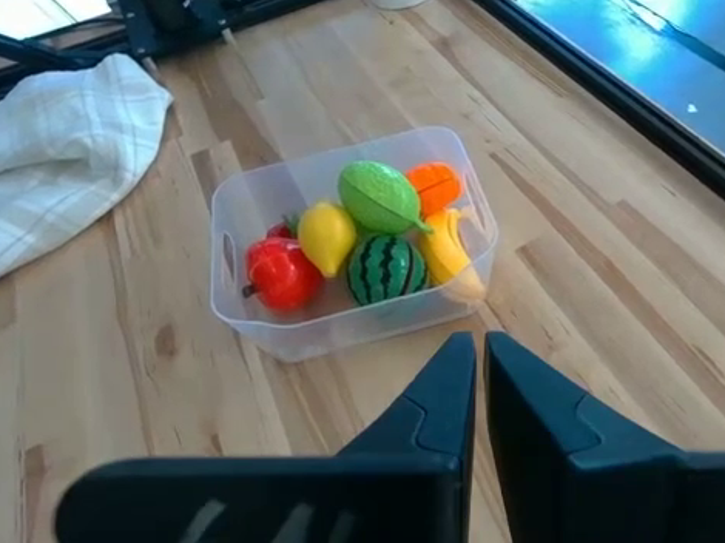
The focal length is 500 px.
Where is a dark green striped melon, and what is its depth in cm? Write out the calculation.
Pixel: (387, 272)
Endpoints: (347, 276), (422, 256)
Apparent span = √((422 − 347)² + (276 − 256)²) = 78 px
Physical span ≈ 5.7 cm
Depth = focal length × physical span / apparent span = 500 × 5.7 / 78 = 36.5 cm
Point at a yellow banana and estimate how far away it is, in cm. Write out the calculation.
Pixel: (443, 250)
Endpoints: (428, 265), (466, 253)
Apparent span = √((466 − 428)² + (265 − 253)²) = 40 px
Physical span ≈ 3.1 cm
Depth = focal length × physical span / apparent span = 500 × 3.1 / 40 = 38.8 cm
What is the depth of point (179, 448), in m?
0.35
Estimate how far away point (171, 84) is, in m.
0.65
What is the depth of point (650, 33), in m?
2.48
